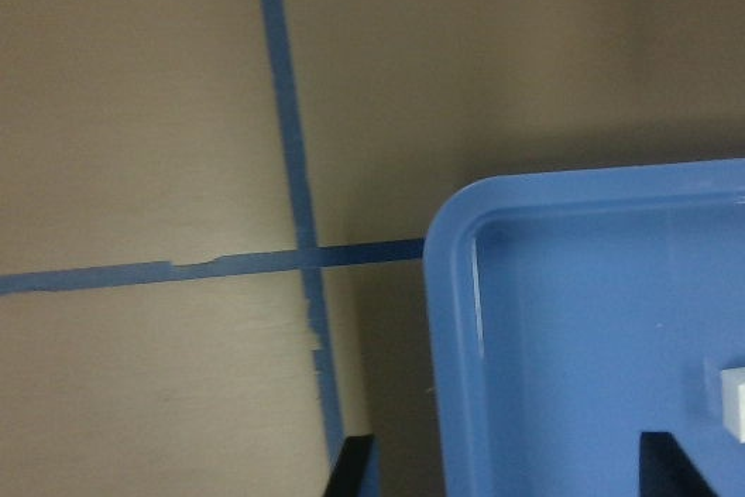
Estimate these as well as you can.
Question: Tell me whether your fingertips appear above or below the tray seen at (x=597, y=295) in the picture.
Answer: Below.

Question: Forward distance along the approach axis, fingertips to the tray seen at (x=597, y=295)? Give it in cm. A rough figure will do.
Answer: 17 centimetres.

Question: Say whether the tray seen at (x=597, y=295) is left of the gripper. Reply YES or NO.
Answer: NO

